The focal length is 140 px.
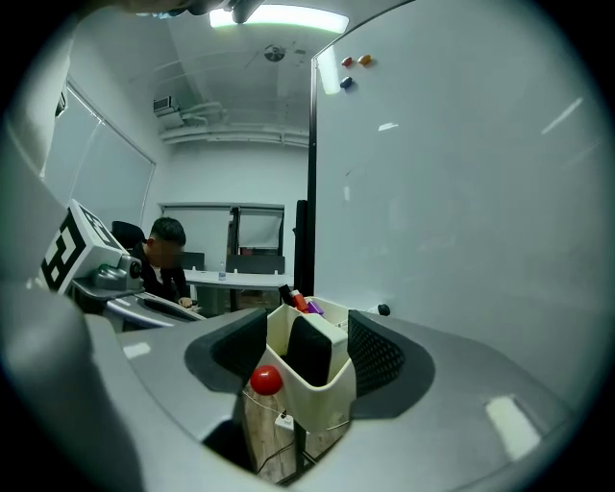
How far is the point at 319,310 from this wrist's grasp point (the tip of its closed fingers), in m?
0.090

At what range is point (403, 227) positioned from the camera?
135mm

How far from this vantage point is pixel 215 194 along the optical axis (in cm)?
188.7

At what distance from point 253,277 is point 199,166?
1.952 meters

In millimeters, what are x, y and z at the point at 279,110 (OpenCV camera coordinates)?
(-471, -2083, 1791)

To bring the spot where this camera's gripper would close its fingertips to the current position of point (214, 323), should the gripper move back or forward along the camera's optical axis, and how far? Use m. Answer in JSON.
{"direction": "back", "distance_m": 0.053}

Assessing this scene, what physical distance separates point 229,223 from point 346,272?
7.317 ft

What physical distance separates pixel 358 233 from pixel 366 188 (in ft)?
0.193

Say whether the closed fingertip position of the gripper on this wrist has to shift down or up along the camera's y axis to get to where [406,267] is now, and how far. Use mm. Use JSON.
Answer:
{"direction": "up", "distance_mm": 28}

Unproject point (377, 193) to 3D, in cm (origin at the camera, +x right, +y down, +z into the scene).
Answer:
(8.2, -5.9, 16.0)

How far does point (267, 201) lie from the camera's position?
6.672ft

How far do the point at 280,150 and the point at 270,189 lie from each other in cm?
69.5

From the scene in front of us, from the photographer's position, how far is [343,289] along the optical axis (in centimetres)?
18.7

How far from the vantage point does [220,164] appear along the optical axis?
6.188ft

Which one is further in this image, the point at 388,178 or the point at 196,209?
the point at 196,209

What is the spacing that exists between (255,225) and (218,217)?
56.7 cm

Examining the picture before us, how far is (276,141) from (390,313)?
2.436 m

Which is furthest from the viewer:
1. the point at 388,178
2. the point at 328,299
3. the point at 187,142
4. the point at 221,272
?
the point at 187,142

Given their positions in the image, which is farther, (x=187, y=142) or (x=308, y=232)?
(x=187, y=142)

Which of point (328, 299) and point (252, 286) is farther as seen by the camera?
point (252, 286)

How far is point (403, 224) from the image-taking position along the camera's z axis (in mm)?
135

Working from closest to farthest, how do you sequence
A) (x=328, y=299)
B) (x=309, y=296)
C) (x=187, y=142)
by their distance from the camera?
(x=328, y=299)
(x=309, y=296)
(x=187, y=142)

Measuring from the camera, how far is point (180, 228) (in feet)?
2.024

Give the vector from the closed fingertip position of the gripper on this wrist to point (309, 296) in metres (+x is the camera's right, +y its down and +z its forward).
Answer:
(0.008, 0.036, 0.126)

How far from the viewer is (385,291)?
5.65 inches

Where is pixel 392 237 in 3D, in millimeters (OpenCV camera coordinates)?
(90, -5, 143)

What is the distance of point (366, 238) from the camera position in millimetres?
168
